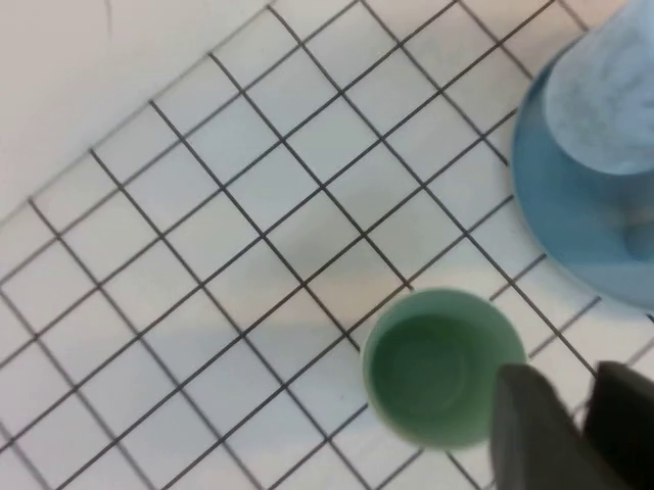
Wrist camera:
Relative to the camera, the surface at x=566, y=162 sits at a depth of 39.7cm.
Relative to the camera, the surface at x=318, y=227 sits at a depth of 40.3cm.
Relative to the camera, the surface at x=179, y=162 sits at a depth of 41.5cm.
